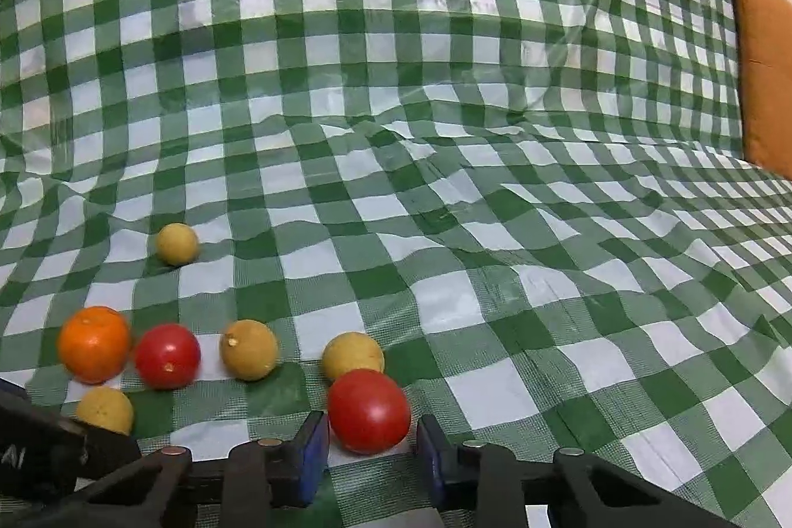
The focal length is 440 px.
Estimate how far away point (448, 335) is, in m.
0.204
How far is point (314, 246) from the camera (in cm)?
25.6
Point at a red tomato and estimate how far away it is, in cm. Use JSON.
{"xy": [367, 408], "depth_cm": 13.6}
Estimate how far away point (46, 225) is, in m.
0.279
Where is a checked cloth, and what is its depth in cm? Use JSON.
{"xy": [471, 148], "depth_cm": 36.5}
